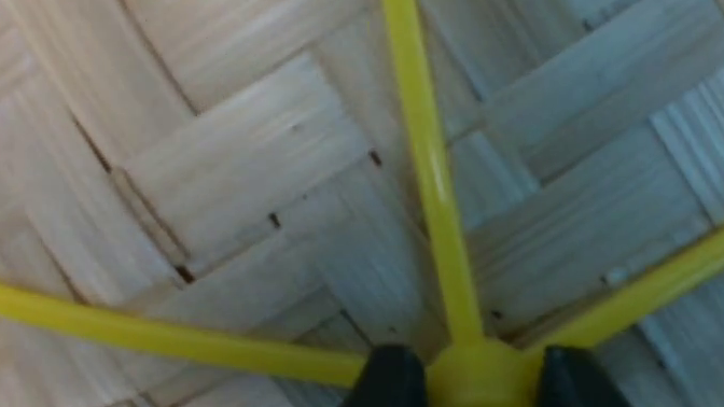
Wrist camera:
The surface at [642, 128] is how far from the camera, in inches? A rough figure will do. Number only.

5

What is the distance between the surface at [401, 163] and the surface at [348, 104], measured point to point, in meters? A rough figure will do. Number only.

0.01

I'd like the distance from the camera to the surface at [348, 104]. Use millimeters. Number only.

127

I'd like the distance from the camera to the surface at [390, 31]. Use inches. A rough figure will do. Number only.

5

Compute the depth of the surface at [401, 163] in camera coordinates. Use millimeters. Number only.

129

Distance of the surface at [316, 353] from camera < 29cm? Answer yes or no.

Yes

